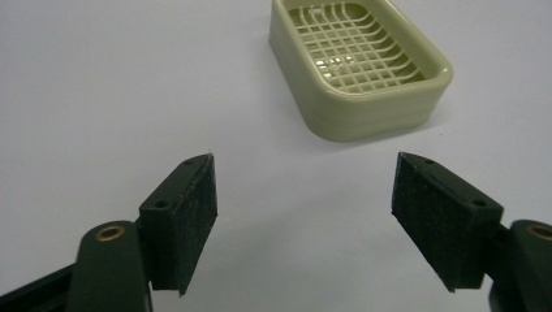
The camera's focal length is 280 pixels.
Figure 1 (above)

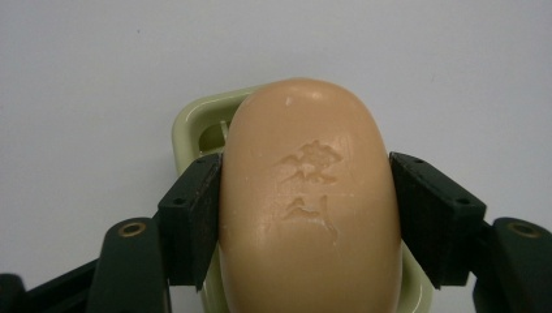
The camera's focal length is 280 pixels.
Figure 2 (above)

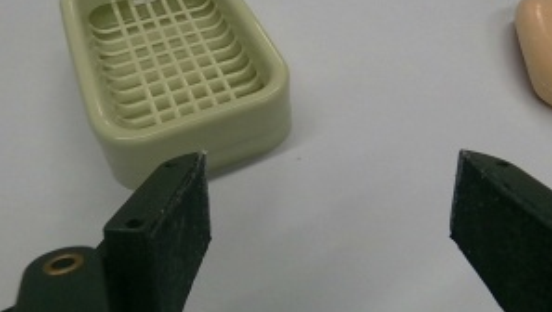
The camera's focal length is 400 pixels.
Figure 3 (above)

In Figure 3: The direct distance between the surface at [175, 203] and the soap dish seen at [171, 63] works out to 13.4cm.
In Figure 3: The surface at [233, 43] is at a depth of 20.4cm.
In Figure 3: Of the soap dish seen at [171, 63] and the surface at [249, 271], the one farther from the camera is the soap dish seen at [171, 63].
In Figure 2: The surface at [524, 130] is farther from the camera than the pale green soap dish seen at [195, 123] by 4.3cm.
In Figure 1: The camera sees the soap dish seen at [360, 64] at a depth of 18.4cm.
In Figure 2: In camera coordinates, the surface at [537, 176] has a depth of 16.5cm.
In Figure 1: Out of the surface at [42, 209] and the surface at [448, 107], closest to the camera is the surface at [42, 209].
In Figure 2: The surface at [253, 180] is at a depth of 8.0cm.
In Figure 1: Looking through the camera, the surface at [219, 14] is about 24.3cm away.
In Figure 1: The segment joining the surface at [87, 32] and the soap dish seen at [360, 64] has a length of 21.3cm.
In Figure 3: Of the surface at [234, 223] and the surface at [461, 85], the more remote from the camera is the surface at [461, 85].
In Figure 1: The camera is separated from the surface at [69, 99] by 18.2cm.
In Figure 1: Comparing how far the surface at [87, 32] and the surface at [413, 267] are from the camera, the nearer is the surface at [413, 267].
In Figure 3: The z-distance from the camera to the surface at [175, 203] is 8.0cm.
